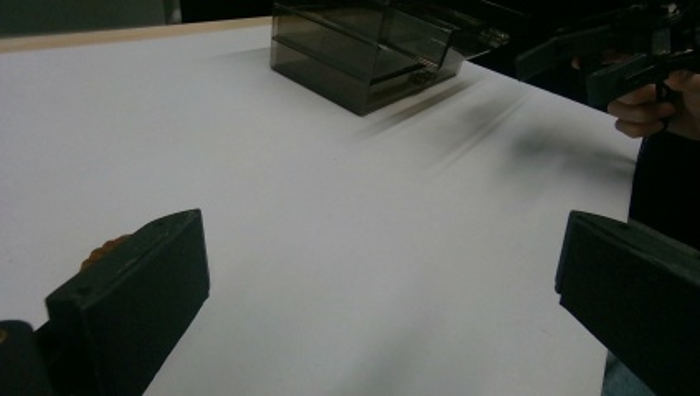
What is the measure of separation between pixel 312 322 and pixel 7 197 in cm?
18.9

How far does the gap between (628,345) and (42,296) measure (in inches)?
8.65

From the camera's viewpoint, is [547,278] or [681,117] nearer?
[547,278]

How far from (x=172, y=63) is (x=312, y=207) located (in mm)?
250

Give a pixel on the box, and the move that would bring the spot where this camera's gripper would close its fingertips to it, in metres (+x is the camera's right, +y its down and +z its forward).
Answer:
(372, 50), offset (0.010, -0.139, 0.205)

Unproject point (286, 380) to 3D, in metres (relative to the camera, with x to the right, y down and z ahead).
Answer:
(-0.028, 0.080, 0.157)

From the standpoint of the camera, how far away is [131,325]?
6.3 centimetres

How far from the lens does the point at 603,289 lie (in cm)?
7.4

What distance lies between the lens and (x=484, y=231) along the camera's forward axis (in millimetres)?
260

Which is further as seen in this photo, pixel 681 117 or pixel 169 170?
pixel 681 117

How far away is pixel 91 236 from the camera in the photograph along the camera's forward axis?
19.4cm

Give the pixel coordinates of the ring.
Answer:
(103, 249)

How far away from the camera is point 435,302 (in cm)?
20.4

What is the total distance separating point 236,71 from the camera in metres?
0.39

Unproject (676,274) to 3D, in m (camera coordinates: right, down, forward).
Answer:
(0.056, 0.013, 0.061)

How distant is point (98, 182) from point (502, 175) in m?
0.32

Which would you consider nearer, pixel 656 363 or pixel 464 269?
pixel 656 363

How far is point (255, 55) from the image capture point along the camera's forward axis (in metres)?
0.43

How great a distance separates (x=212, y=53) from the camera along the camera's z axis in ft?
1.33
